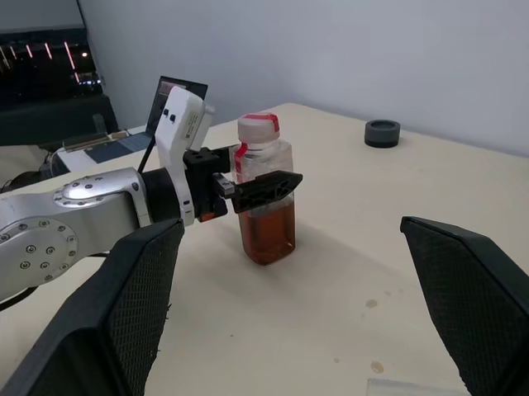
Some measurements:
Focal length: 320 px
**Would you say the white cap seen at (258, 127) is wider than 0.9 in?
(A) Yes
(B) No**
(A) Yes

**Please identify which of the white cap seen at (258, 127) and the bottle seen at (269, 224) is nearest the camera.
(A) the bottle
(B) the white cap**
(B) the white cap

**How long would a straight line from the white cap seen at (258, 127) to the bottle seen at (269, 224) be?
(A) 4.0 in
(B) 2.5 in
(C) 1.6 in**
(A) 4.0 in

